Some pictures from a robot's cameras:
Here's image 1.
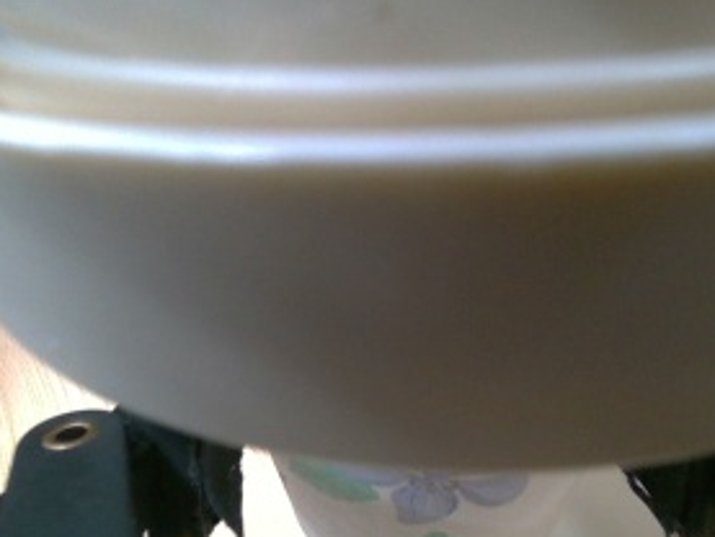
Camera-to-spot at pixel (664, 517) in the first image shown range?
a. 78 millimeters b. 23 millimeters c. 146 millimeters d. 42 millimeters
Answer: a
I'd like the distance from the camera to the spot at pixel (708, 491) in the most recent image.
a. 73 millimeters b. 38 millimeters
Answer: a
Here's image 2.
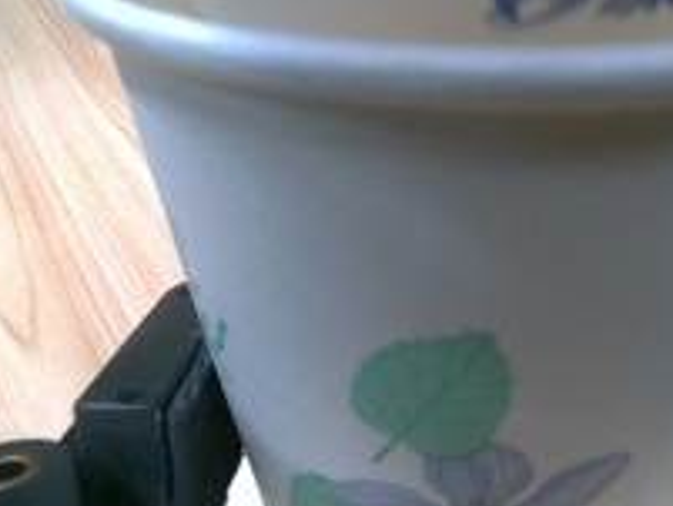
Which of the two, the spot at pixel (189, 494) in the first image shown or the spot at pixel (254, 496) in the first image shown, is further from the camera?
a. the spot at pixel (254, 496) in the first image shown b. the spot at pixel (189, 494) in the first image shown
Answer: a
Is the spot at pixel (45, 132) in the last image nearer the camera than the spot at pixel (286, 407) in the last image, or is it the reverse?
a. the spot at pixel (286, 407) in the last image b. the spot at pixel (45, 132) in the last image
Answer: a
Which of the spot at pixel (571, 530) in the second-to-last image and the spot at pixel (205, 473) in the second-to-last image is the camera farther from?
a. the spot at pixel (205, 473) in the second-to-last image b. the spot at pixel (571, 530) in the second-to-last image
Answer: b
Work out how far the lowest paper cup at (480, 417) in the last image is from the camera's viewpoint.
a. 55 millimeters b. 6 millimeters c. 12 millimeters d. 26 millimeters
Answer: a
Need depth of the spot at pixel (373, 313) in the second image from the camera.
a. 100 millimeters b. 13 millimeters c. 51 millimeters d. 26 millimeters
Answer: c
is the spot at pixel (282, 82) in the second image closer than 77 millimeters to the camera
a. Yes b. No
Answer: a
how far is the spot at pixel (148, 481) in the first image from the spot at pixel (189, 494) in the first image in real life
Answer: 6 millimeters
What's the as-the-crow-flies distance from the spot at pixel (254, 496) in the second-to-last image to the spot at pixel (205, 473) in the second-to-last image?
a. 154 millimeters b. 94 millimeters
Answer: a
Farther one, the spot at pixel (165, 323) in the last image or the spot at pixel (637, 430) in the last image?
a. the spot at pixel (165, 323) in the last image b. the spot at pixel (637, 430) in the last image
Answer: a
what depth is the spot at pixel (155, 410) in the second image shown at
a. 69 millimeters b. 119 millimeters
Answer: a
